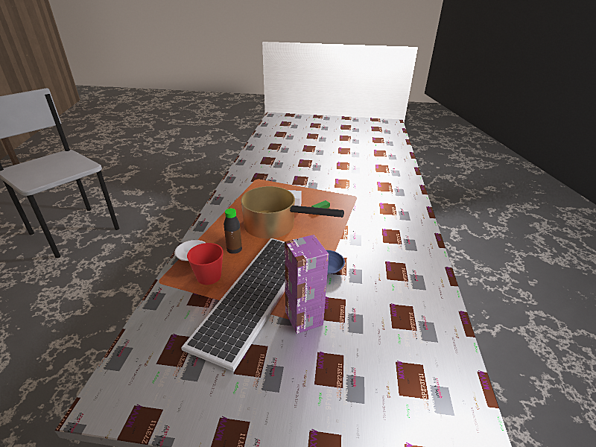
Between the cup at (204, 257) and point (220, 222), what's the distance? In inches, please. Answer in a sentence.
My estimate is 9.2 inches.

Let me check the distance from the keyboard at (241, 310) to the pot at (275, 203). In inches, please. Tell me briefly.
Looks like 18.6 inches.

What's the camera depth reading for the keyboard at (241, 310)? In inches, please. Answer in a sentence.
It's about 34.3 inches away.

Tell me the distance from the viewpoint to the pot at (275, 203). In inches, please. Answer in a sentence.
I'd say 49.2 inches.

